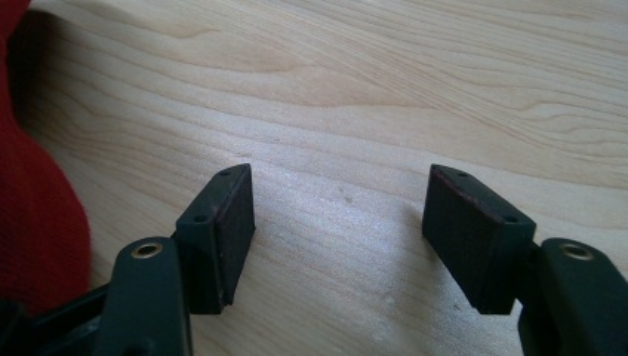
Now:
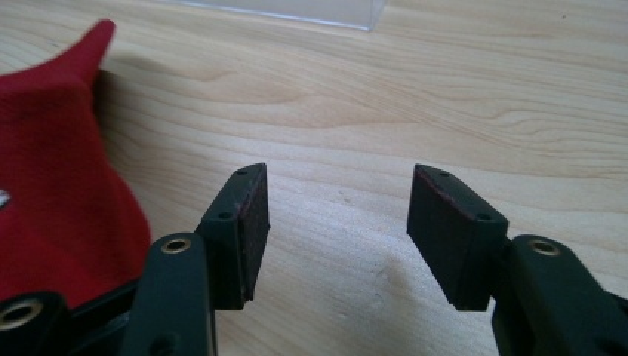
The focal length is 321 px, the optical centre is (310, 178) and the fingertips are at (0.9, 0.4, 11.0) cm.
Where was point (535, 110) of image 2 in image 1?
[571, 104]
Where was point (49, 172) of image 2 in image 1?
out of view
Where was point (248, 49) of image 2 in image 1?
[234, 3]
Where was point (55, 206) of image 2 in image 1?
out of view
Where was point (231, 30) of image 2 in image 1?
out of view
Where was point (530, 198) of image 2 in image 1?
[566, 210]
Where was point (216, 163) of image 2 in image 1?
[188, 142]
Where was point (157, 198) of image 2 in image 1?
[110, 181]
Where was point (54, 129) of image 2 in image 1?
out of view
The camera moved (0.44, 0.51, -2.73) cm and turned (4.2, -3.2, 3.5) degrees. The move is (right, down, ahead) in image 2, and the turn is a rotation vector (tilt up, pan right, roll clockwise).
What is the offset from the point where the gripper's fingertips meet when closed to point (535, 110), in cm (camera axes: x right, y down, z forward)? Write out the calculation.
Match in image 1: (571, 104)
Lens distortion: small
With the camera's turn undone = (571, 104) rotated by (-4.2, 3.2, -3.5) degrees = (593, 109)
Disparity in x = 593 - 535 = 58 px
Pixels from centre = 593 - 310 = 283 px
Depth = (focal length · move right - pixels from centre · move ahead) / disparity = (321 · 0.44 - 283 · (-2.73)) / 58 = (141.24 - (-772.59)) / 58 = 913.83 / 58 = 15.8 cm
Right of the camera = (x - centre x) · depth / focal length = (535 - 310) · 15.8 / 321 = 11.1 cm
Down from the camera = (y - centre y) · depth / focal length = (110 - 178) · 15.8 / 321 = -3.3 cm
From the fingertips = (right, down, depth) - fingertips = (11.1, -3.3, 15.8) - (0.9, 0.4, 11.0) = (10.2, -3.7, 4.8) cm
Would the fingertips close on that exact spot? no
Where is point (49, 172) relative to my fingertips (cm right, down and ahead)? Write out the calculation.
Match in image 1: out of view, so can't triangulate
Depth by eye ≈ 12.8 cm
Right of the camera = (x - centre x) · depth / focal length = (49 - 310) · 12.8 / 321 = -10.4 cm
Down from the camera = (y - centre y) · depth / focal length = (172 - 178) · 12.8 / 321 = -0.2 cm
From the fingertips = (right, down, depth) - fingertips = (-10.4, -0.2, 12.8) - (0.9, 0.4, 11.0) = (-11.3, -0.6, 1.8) cm
Would the fingertips close on that exact spot? no
